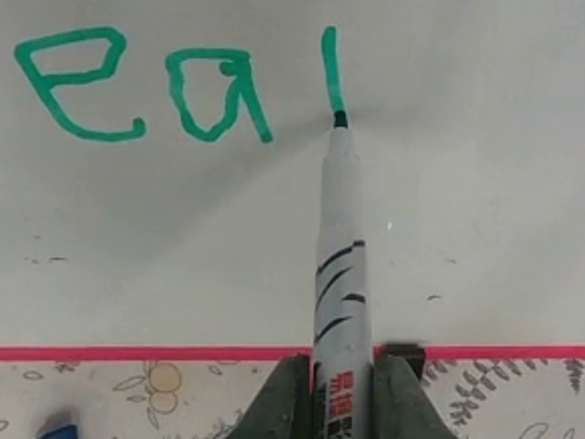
What distance separates the spot at (89, 369) from the camera? Reply in plain English.
The spot at (89, 369) appears at a camera distance of 28.0 centimeters.
between the spot at (563, 421) and the spot at (382, 180) which is further from camera
Reply in plain English.
Looking at the spot at (563, 421) and the spot at (382, 180), the one further back is the spot at (563, 421).
What's the z-distance of the spot at (423, 349) from the camera? Reply in plain English.
The z-distance from the camera to the spot at (423, 349) is 26.2 centimeters.
In this photo, does the spot at (280, 174) lie less than 10 centimeters from the point the shot was taken from? Return a boolean.
false
In three-dimensional space, how far apart are the spot at (423, 349) and the spot at (382, 180)? Reply in plain English.
Taking depth into account, the spot at (423, 349) and the spot at (382, 180) are 7.7 centimeters apart.
please estimate depth for the spot at (127, 206)
Reply in plain English.
In camera coordinates, the spot at (127, 206) has a depth of 20.8 centimeters.
Let me know the depth of the spot at (449, 186). Reply in plain English.
From the viewpoint of this photo, the spot at (449, 186) is 20.7 centimeters away.
Length of the straight line joining the spot at (89, 369) and the spot at (280, 174)? Reply in plain English.
A string stretched from the spot at (89, 369) to the spot at (280, 174) would measure 11.5 centimeters.
